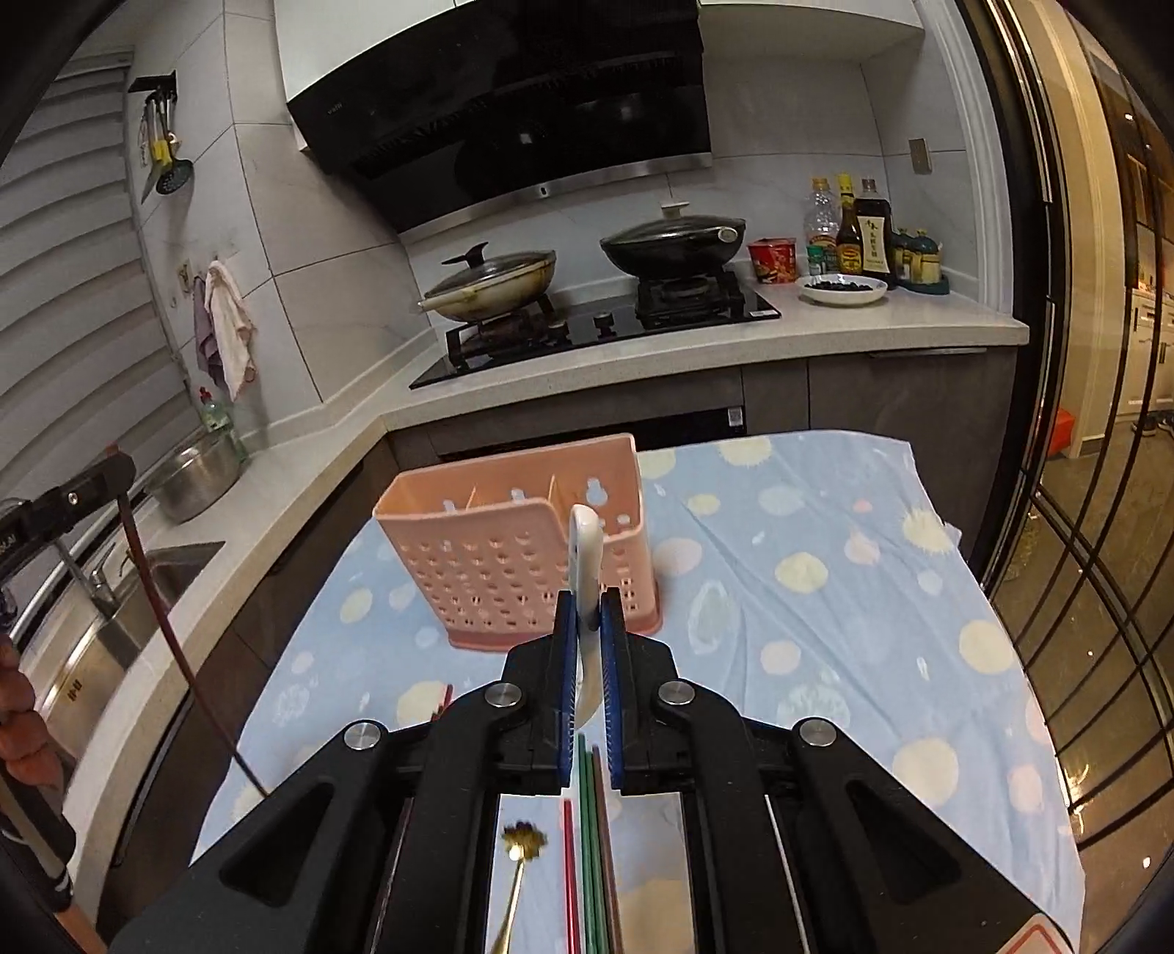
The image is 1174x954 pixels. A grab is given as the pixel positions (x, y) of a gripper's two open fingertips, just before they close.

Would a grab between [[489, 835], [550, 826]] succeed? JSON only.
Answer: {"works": true}

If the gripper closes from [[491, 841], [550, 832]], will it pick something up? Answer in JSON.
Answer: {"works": true}

